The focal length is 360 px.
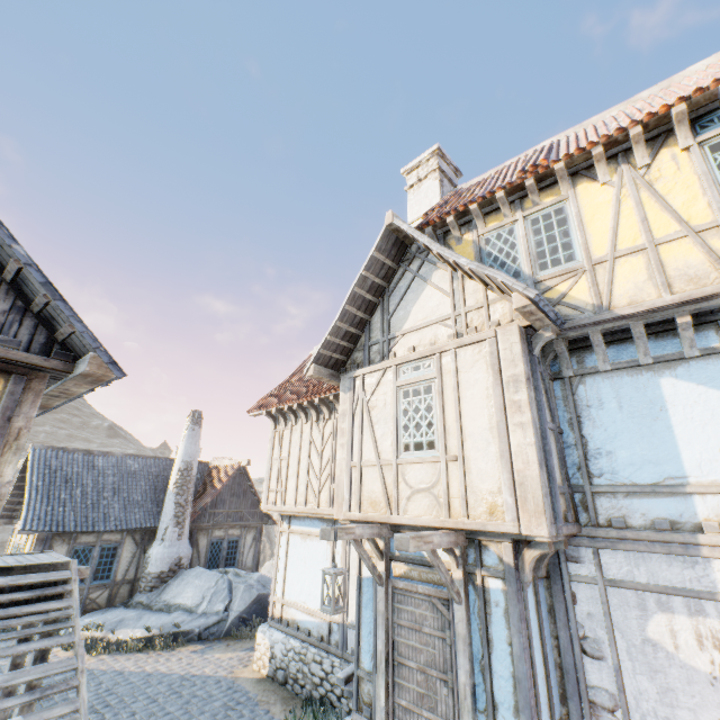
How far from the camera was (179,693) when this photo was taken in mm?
8484

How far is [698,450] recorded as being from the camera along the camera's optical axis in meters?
4.77

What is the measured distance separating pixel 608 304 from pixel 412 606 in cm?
556

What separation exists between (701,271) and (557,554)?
4.42 m

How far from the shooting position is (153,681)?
29.6 ft

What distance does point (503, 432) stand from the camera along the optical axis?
5277 mm

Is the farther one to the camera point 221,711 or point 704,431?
point 221,711

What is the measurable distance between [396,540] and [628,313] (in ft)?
14.9

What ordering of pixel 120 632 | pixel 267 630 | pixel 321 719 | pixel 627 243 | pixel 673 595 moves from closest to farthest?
1. pixel 673 595
2. pixel 627 243
3. pixel 321 719
4. pixel 267 630
5. pixel 120 632

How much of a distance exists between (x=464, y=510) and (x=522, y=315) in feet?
9.85

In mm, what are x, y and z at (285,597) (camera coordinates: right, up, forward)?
(-2083, -6625, 10023)

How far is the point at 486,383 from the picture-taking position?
5723 millimetres

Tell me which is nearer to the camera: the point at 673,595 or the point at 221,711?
the point at 673,595

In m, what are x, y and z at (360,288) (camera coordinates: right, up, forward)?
(0.01, 1.57, 7.93)

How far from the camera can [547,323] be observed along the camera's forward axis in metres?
5.46

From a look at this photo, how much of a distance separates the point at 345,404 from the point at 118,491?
1343cm

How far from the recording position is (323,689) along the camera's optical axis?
8078 mm

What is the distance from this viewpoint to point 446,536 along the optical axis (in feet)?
16.6

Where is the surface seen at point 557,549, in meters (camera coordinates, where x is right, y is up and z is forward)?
(2.80, -2.69, 5.11)

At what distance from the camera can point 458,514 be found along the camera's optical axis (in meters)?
5.45

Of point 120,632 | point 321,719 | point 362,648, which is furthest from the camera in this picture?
point 120,632

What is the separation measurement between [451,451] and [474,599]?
205cm
